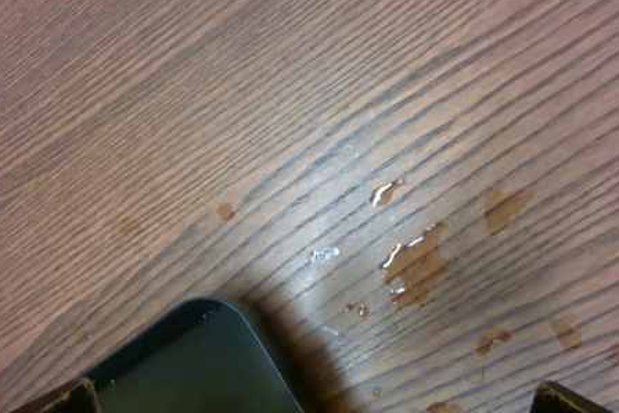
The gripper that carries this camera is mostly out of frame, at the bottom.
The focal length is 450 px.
Input: How far do the fingertips need to slide left or right to match up with the black tray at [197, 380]?
Output: My estimate is 2.6 inches to the left.
Input: How much further along its pointing direction must the tool tip go to reach the level of the black tray?
Output: The black tray: 5.0 inches.
